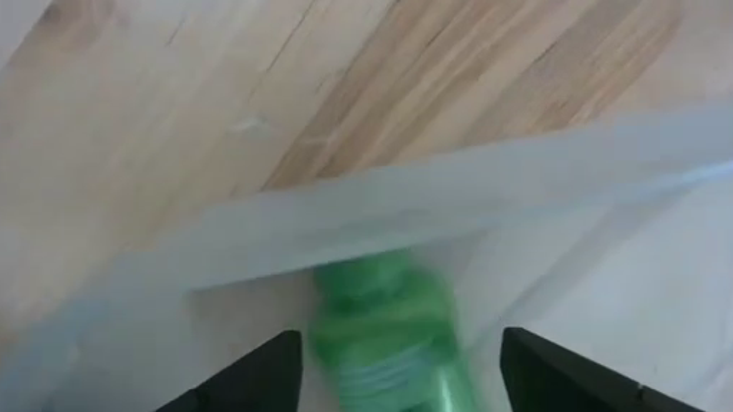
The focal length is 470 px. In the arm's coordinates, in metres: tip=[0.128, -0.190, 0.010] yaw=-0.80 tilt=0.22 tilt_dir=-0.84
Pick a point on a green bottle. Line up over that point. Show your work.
Green bottle: at (397, 375)
Where the gripper would land: (407, 341)
Gap right in the image ~ -0.003 m
Gap up in the image ~ -0.009 m
Image right, in the arm's axes = (cos(yaw), sin(yaw)) = (cos(-0.80), sin(-0.80)) = (0.697, -0.717)
Image up, in the arm's axes = (-sin(yaw), cos(yaw)) = (0.717, 0.697)
Move = gap right * image right + gap up * image up = -0.003 * (0.697, -0.717) + (-0.009) * (0.717, 0.697) = (-0.009, -0.004) m
Target = tip + move = (0.128, -0.190) + (-0.009, -0.004) = (0.119, -0.194) m
Distance to move = sqrt((-0.009)**2 + (-0.004)**2) = 0.010 m
Lined up to begin with (within 0.02 m)? 0.010 < 0.02, so yes
